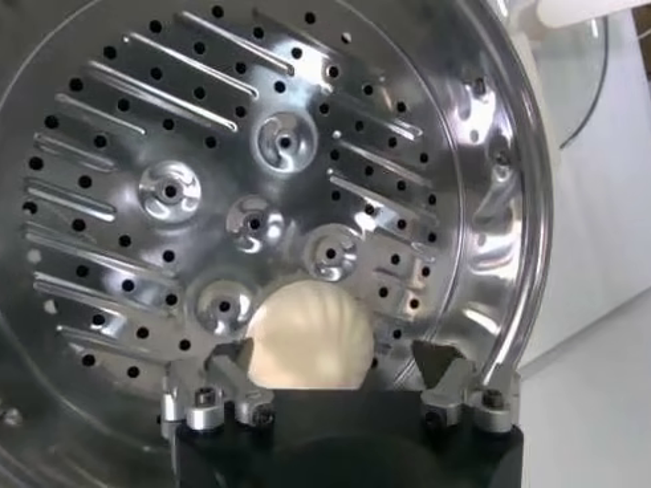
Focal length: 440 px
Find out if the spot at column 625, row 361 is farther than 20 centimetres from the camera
Yep

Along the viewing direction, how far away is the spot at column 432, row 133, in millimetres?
290 millimetres

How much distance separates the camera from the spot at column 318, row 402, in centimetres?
16.0 centimetres

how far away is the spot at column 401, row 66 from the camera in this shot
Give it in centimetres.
28.0 centimetres

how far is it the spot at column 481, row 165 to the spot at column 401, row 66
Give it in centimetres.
8.0 centimetres

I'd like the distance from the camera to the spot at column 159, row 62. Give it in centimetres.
23.8 centimetres

